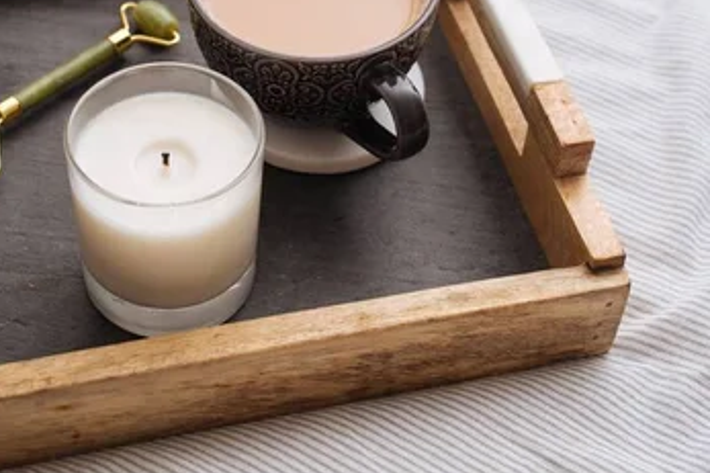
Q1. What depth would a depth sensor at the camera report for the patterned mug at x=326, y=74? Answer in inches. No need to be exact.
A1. Maybe 34 inches.

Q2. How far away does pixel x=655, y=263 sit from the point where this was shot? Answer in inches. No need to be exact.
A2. Roughly 38 inches from the viewpoint.

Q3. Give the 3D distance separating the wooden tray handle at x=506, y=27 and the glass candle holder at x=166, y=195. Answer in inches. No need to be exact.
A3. Somewhere around 7 inches.

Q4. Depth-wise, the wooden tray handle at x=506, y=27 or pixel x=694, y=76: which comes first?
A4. The wooden tray handle at x=506, y=27 sits closer.

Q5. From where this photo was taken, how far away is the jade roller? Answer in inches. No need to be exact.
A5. It's roughly 37 inches from the lens.

